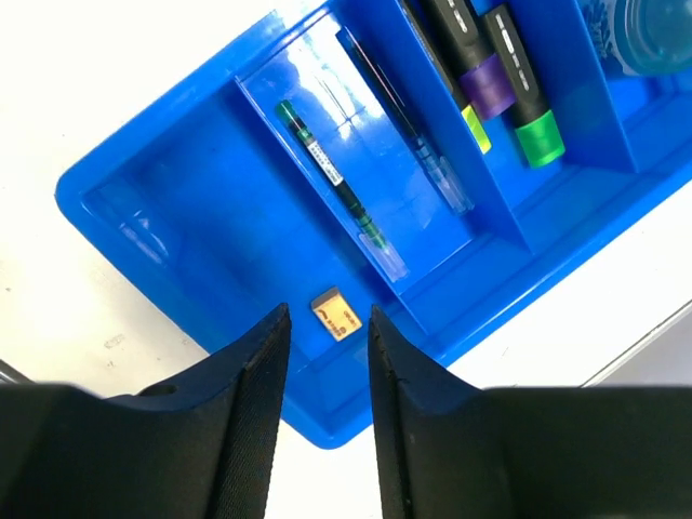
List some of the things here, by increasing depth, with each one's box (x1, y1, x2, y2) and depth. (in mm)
1. clear plastic container: [581, 0, 692, 78]; 217 mm
2. black purple marker: [420, 0, 516, 120]; 246 mm
3. blue plastic tray: [57, 0, 692, 448]; 261 mm
4. black green marker: [483, 3, 565, 168]; 279 mm
5. small wooden block: [311, 288, 362, 341]; 291 mm

